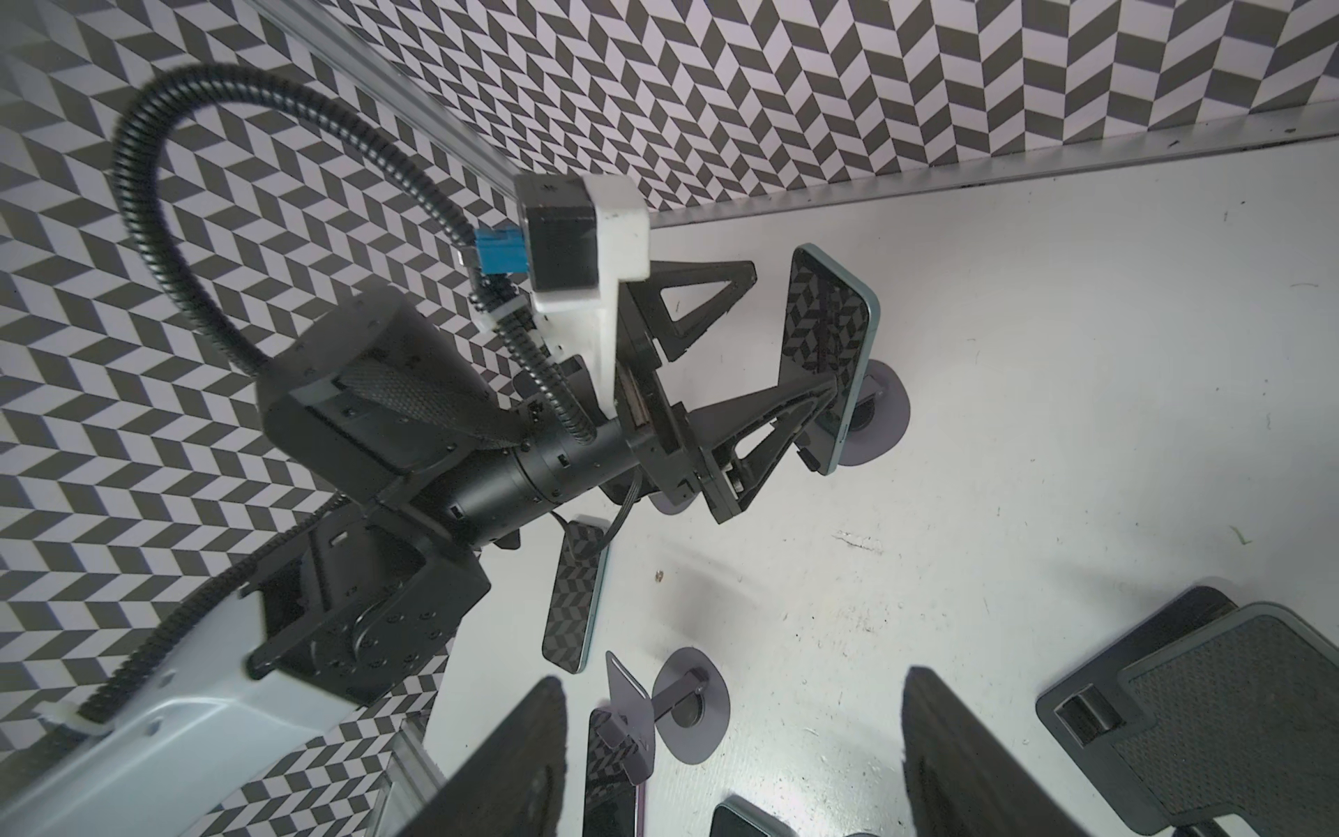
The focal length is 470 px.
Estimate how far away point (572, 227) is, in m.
0.17
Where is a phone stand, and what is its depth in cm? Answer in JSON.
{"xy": [685, 710], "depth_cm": 40.3}
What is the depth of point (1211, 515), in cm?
26.5
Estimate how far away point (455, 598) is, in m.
0.23
